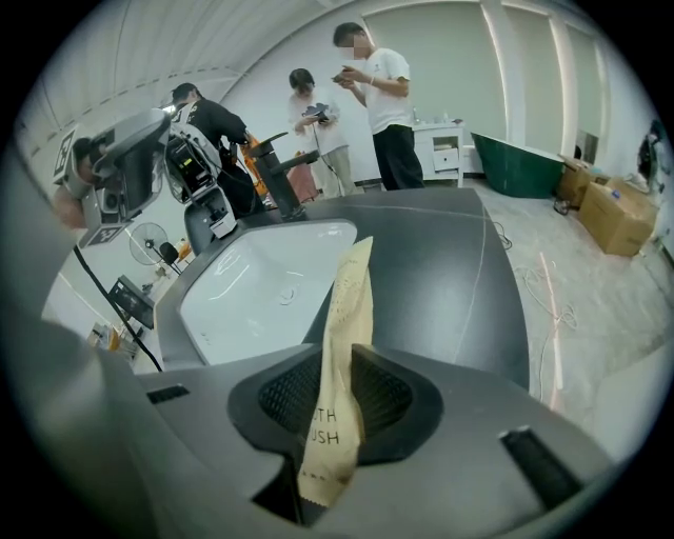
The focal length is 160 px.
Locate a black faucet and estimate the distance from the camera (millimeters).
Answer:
(278, 170), 296 millimeters

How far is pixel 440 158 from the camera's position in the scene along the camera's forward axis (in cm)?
141.7

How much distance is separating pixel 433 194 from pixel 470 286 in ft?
0.636

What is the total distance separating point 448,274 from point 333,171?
1583 mm

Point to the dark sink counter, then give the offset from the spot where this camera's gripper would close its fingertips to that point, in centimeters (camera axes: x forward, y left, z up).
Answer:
[431, 275], offset (3.9, -10.1, 4.3)

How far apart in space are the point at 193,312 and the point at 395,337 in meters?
0.420

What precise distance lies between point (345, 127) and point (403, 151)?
5.750ft

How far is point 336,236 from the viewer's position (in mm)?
270

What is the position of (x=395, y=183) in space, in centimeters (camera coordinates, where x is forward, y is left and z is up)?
(123.1, -49.4, 70.0)

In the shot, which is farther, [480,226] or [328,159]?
[328,159]

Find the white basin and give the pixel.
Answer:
(253,283)

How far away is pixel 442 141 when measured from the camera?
61.87 inches

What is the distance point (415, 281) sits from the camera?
5.83 inches

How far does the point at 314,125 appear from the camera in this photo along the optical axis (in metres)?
1.086

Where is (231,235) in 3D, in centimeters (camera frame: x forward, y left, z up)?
(49.9, 38.1, 10.7)

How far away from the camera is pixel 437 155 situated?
1409mm

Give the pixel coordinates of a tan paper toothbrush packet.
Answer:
(348, 315)

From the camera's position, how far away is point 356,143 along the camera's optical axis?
2147 millimetres

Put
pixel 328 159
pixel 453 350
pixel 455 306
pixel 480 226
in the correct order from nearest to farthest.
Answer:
pixel 453 350
pixel 455 306
pixel 480 226
pixel 328 159

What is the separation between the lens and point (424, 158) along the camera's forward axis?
151.9cm

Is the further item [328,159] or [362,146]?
[362,146]
